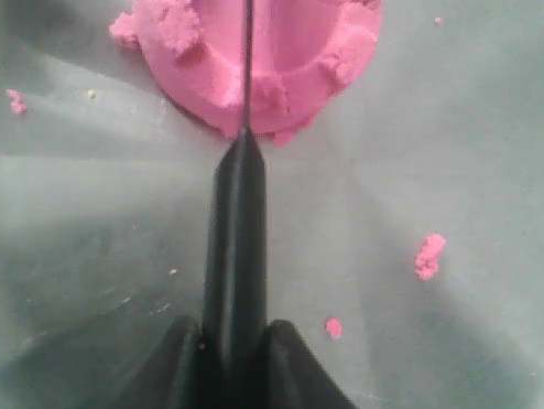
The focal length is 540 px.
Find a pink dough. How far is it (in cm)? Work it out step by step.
Position in the image: (430, 253)
Edges: (422, 280), (434, 234)
Size in the image = √((434 − 422)² + (280 − 234)²) = 48 px
True size ≈ 1.6 cm
Depth = focal length × true size ÷ size in the image = 540 × 1.6 ÷ 48 = 18.0 cm
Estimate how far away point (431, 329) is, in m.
0.182
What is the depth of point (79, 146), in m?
0.161
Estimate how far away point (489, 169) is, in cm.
19.1
